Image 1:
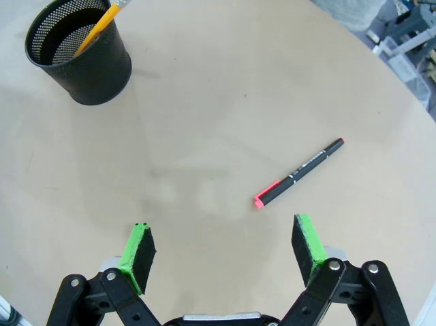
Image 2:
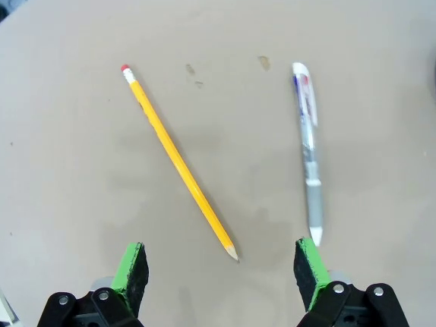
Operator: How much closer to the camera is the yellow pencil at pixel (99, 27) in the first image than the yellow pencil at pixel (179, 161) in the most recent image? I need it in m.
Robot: 0.063 metres
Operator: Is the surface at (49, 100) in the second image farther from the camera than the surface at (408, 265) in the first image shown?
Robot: No
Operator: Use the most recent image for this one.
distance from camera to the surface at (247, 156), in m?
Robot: 0.212 metres
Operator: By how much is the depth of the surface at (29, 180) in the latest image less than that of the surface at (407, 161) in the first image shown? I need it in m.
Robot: 0.064 metres
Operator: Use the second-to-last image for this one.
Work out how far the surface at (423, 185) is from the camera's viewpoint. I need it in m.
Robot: 0.287 metres
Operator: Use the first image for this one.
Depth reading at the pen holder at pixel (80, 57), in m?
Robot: 0.152 metres
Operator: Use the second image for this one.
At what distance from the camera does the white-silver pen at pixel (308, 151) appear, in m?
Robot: 0.206 metres
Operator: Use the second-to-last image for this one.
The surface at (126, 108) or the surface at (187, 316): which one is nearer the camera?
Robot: The surface at (187, 316)
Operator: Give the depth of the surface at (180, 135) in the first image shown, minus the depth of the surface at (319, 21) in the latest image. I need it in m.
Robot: 0.047 metres
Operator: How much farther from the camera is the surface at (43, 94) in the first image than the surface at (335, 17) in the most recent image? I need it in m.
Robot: 0.032 metres
